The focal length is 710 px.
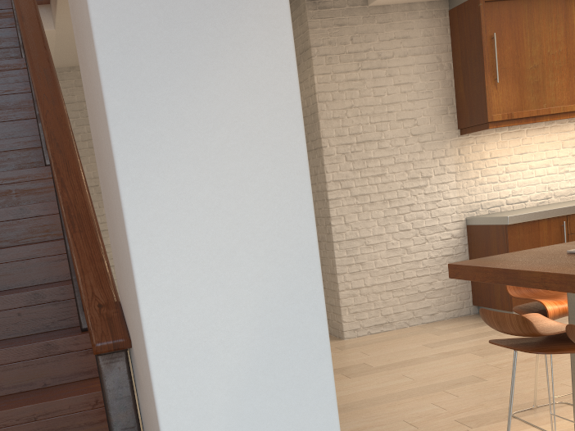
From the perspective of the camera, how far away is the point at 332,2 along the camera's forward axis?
252 inches

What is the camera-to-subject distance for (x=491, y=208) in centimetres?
692

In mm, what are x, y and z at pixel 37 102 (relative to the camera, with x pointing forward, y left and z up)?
(2840, 977, 439)

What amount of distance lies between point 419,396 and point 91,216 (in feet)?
9.36

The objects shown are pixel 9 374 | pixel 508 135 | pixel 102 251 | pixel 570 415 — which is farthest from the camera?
pixel 508 135

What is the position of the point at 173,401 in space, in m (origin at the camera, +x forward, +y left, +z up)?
(1.61, 0.26, -0.43)

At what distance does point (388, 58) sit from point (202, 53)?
5.14 meters

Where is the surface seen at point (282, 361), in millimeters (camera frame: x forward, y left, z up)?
(1695, 11, -350)

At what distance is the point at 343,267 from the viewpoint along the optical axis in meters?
6.42

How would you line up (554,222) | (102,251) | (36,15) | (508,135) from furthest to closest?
(508,135), (554,222), (36,15), (102,251)

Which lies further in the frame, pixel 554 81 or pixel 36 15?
pixel 554 81

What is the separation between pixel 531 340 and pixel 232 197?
1.95 meters

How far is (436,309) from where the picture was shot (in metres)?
6.72

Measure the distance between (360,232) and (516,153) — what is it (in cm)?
171

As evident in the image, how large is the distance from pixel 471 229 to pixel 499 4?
1.88m

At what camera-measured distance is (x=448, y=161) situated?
267 inches

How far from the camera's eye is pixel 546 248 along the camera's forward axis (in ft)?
12.0

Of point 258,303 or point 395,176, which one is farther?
point 395,176

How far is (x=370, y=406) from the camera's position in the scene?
4.37 metres

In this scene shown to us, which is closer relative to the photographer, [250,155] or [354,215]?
[250,155]

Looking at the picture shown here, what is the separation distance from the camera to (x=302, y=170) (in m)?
1.72

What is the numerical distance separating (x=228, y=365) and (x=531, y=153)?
19.6 feet

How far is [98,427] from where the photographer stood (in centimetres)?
260
